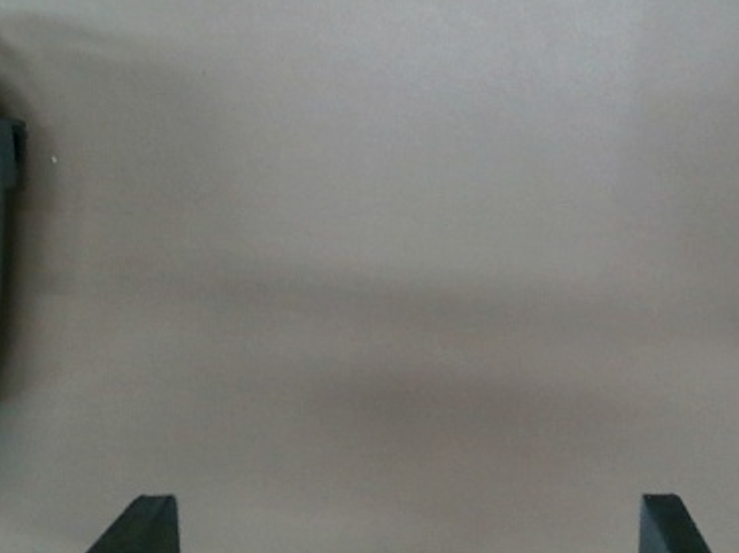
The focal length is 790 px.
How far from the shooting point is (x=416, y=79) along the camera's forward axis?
1.902 ft

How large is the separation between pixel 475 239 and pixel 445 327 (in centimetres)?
7.4

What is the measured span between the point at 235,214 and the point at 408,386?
0.627 ft

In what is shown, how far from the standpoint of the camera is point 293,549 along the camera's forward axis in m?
0.670

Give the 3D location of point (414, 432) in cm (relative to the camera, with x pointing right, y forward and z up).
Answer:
(3.8, 63.5, -12.4)

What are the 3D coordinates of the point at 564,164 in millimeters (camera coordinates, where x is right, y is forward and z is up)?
(147, 576, 85)

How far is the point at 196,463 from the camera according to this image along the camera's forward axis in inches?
26.27

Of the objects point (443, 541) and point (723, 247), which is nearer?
point (723, 247)

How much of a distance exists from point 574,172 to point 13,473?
1.703ft

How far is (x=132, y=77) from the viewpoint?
0.613 metres

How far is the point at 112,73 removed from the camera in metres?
0.614

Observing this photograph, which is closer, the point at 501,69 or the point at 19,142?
the point at 501,69

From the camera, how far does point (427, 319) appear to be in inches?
24.23

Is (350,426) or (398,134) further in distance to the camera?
(350,426)

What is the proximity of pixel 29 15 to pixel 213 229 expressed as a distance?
8.43 inches

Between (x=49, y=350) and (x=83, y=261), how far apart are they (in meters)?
0.080

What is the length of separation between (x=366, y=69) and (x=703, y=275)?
30.1cm

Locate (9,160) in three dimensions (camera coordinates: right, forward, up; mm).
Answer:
(-266, 607, 88)

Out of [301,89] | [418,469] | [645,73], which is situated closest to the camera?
[645,73]

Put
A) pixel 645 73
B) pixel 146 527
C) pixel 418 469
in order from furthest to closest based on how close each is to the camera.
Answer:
pixel 418 469 > pixel 645 73 > pixel 146 527

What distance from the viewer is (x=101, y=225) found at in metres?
0.640

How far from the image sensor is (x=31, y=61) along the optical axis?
2.040 feet

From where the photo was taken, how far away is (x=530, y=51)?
563mm
